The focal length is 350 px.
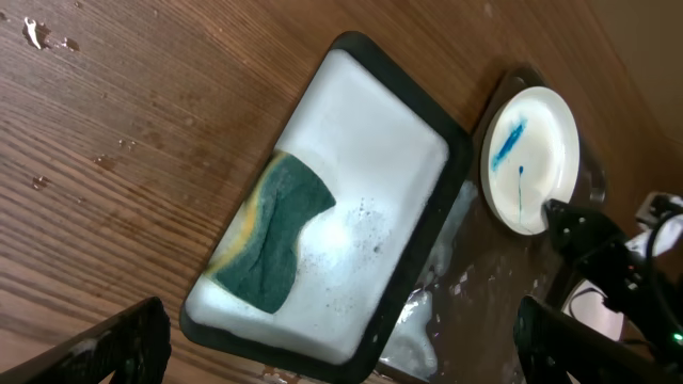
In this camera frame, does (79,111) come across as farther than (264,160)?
No

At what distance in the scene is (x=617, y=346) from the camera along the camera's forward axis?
6.6 centimetres

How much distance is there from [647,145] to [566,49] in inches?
11.35

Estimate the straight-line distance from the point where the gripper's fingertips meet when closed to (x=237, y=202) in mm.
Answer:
212

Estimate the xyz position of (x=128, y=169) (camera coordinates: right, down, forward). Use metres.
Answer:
(-0.154, -0.017, 0.249)

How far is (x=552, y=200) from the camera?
459 millimetres

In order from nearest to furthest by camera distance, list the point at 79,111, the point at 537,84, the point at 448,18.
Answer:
the point at 79,111, the point at 448,18, the point at 537,84

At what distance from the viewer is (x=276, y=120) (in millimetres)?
296

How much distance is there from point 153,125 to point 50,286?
0.130m

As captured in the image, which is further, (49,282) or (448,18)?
(448,18)

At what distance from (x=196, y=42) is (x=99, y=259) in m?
0.175

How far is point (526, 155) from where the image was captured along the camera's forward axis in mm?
450

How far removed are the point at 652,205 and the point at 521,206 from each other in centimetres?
13.1

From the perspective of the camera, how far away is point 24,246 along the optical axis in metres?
0.225

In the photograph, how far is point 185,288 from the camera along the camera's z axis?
27.4 centimetres

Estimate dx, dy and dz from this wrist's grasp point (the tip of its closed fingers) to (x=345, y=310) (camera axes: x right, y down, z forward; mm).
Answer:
(4, 81, 240)

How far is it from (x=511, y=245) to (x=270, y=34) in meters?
0.386

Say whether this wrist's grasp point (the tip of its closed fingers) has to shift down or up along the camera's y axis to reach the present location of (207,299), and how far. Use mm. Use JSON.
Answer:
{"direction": "down", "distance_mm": 51}

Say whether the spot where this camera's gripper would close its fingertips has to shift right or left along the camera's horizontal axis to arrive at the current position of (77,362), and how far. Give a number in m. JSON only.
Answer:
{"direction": "left", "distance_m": 0.049}

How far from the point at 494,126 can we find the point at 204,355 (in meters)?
0.383

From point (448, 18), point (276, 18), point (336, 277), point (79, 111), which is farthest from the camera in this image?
point (448, 18)

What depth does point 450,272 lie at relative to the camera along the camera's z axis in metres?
0.408

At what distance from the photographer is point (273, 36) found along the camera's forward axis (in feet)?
0.946

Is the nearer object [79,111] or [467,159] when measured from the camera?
[79,111]

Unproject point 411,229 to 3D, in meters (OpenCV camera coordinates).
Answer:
(0.073, 0.039, 0.363)

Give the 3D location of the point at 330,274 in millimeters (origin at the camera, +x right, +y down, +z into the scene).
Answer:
(-11, 77, 325)

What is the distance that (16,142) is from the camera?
219mm
